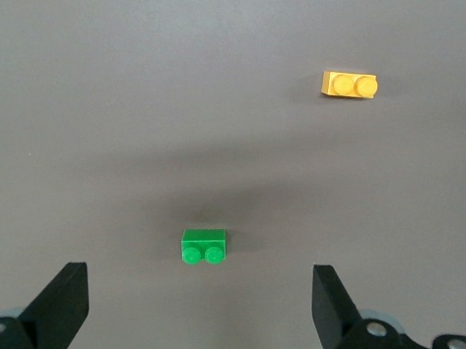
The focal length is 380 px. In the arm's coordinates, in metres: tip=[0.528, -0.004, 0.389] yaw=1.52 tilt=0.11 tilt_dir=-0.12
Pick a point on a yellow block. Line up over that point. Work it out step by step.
Yellow block: at (339, 85)
Spot straight below the gripper: (220, 117)
Gap right in the picture ≈ 0.156 m
Gap up in the picture ≈ 0.049 m
Picture right, in the arm's axes = (cos(yaw), sin(yaw)) = (cos(1.52), sin(1.52)) = (0.051, 0.999)
Picture up, in the arm's axes = (-sin(yaw), cos(yaw)) = (-0.999, 0.051)
Move = gap right × picture right + gap up × picture up = 0.156 × (0.051, 0.999) + 0.049 × (-0.999, 0.051) = (-0.041, 0.158) m
Goal = tip + move = (0.528, -0.004) + (-0.041, 0.158) = (0.487, 0.154) m
Distance to move = √((-0.041)² + 0.158²) = 0.163 m
Already lined up (within 0.02 m)? 0.163 ≥ 0.02, so no
